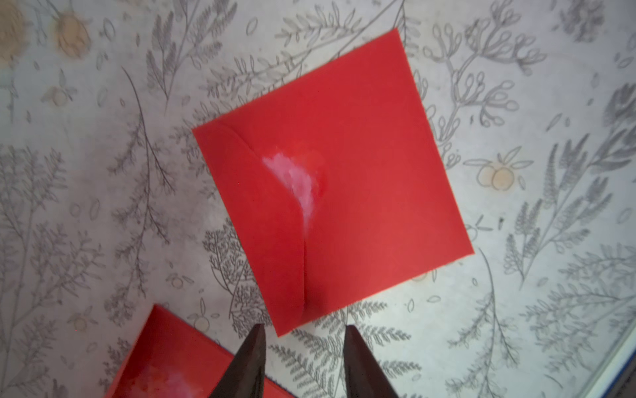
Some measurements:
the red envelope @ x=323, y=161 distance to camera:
0.110 m
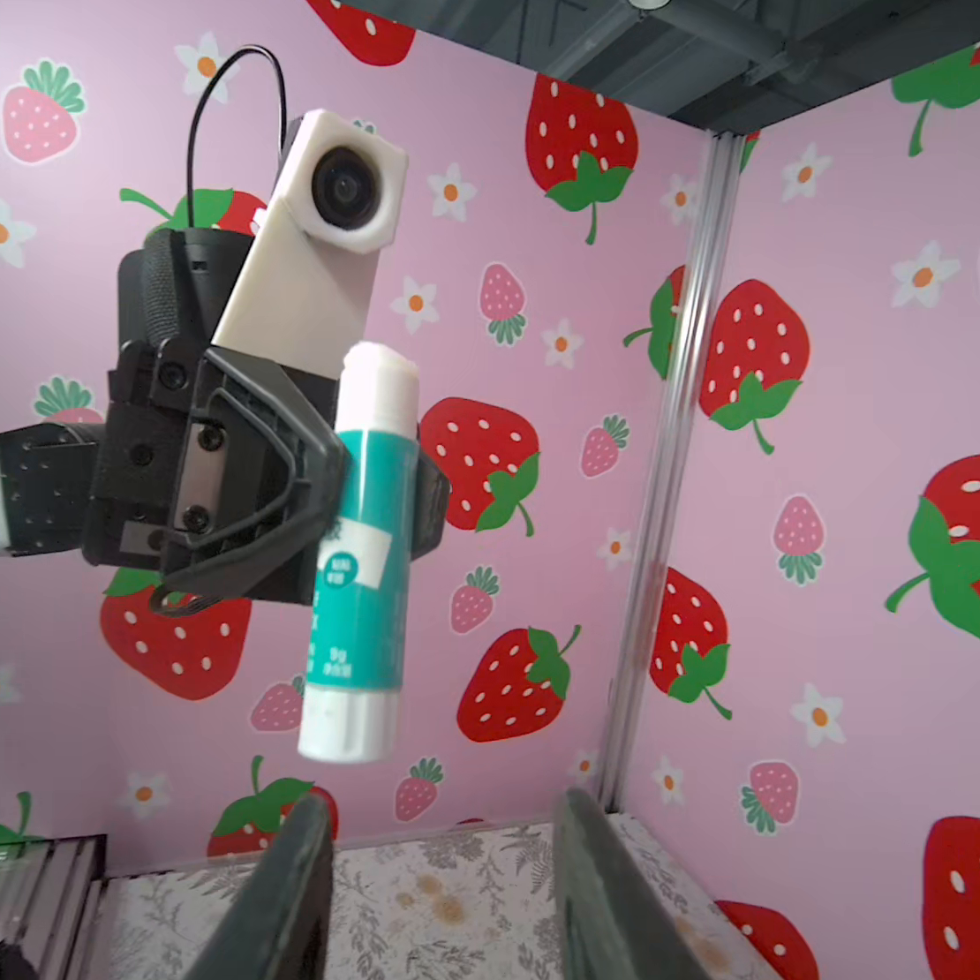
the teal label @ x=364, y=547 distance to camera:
0.145 m
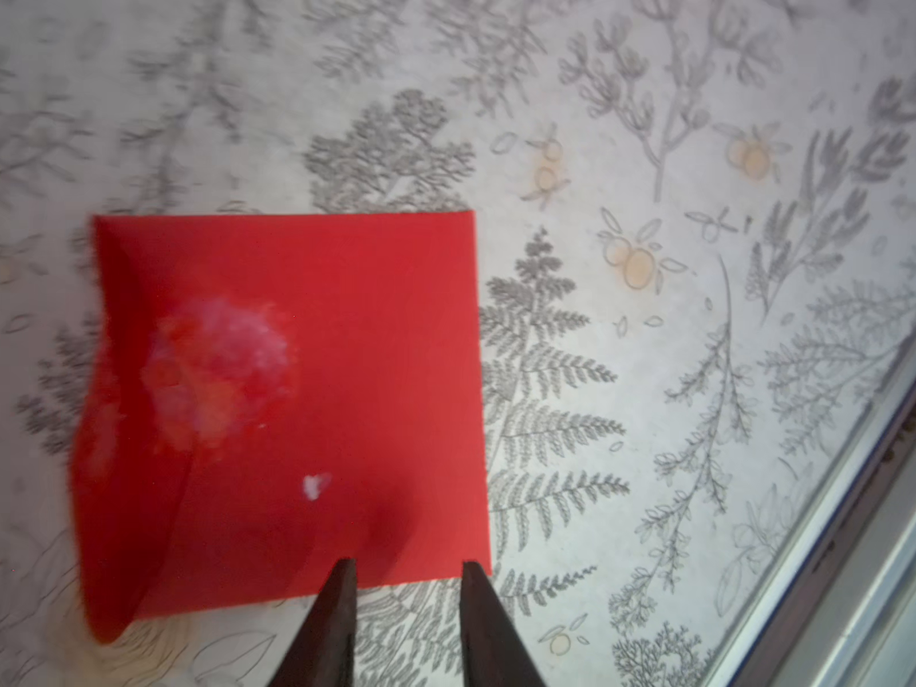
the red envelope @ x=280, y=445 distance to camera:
0.115 m
